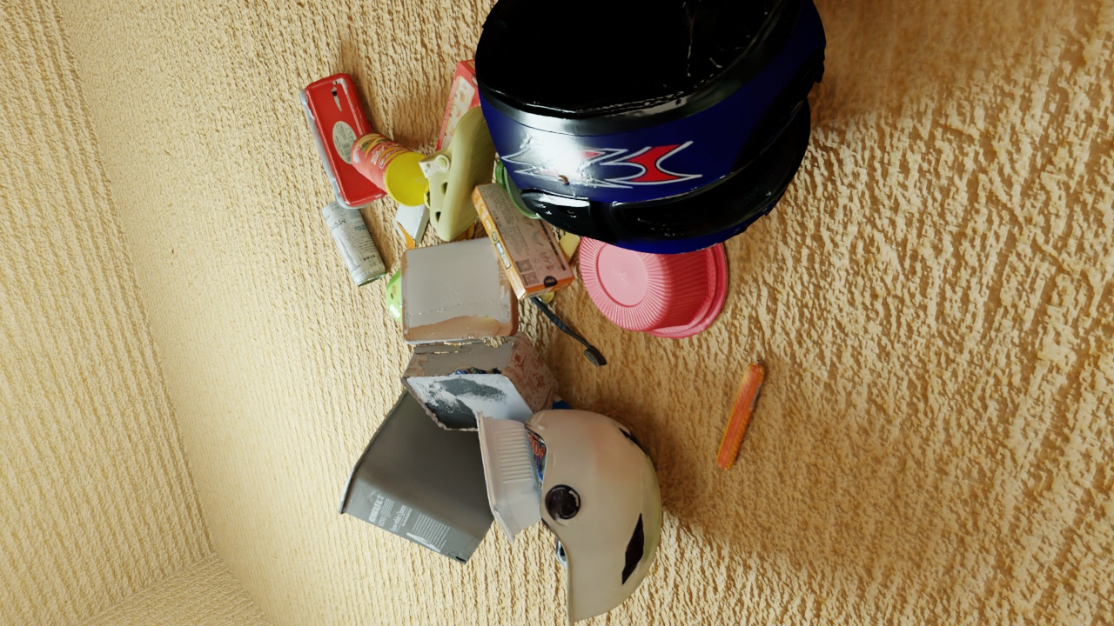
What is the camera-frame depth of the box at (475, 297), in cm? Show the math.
Edges: (471, 239), (471, 430)
True span across the line of sight ~ 25.5 cm
Span in pixels = 430 - 239 = 191 px
Focal length ~ 800 px
Distance from the camera = focal length * true span / span in pixels = 800 * 25.5 / 191 = 106.8 cm
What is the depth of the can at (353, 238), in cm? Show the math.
Edges: (335, 201), (371, 282)
True span across the line of sight ~ 15.1 cm
Span in pixels = sqrt((371 - 335)**2 + (282 - 201)**2) = 89 px
Distance from the camera = focal length * true span / span in pixels = 800 * 15.1 / 89 = 135.7 cm
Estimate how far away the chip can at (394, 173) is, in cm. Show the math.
Edges: (351, 150), (428, 187)
True span across the line of sight ~ 12.0 cm
Span in pixels = sqrt((428 - 351)**2 + (187 - 150)**2) = 85 px
Distance from the camera = focal length * true span / span in pixels = 800 * 12.0 / 85 = 112.9 cm
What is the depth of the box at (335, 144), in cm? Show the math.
Edges: (323, 77), (369, 203)
True span across the line of sight ~ 21.4 cm
Span in pixels = sqrt((369 - 323)**2 + (203 - 77)**2) = 134 px
Distance from the camera = focal length * true span / span in pixels = 800 * 21.4 / 134 = 127.8 cm
